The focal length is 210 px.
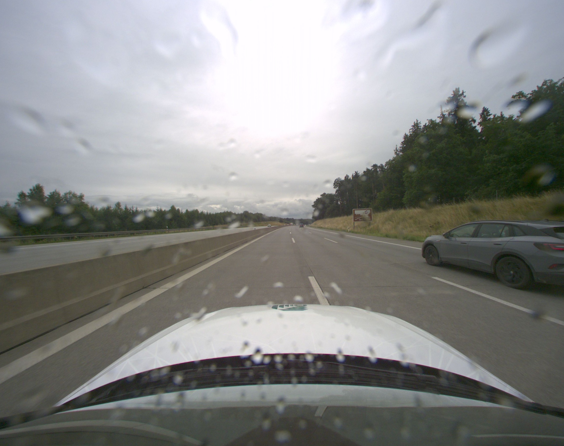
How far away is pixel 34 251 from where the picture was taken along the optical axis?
13.8m

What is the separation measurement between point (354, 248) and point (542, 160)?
22663 millimetres

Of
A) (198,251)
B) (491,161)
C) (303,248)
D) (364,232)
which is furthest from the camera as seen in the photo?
(364,232)

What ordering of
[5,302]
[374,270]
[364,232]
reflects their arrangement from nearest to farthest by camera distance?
1. [5,302]
2. [374,270]
3. [364,232]

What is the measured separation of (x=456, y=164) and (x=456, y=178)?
8.17 feet

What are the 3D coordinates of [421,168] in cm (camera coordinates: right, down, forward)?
(2698, -1032, 4093)

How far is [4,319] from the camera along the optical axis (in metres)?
2.78

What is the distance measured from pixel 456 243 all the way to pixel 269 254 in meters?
7.39

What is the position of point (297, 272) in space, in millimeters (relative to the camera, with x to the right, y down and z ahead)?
(482, 1526, 6666)

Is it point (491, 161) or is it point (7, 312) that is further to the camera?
point (491, 161)

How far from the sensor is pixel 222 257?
33.3ft

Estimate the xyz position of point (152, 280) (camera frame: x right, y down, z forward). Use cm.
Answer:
(-337, 147, 569)

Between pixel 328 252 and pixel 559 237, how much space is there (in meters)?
7.91

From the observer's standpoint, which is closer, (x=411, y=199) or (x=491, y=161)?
(x=491, y=161)

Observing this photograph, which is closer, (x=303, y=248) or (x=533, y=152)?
(x=303, y=248)

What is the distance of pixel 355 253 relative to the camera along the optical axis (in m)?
10.9

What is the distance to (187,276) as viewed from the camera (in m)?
6.40

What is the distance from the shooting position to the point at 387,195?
57691 millimetres

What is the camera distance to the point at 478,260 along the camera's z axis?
19.0 ft

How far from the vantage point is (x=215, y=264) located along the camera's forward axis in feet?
26.7

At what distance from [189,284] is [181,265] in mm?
2027

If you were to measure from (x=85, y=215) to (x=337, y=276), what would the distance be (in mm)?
71528

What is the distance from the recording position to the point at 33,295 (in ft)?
10.2
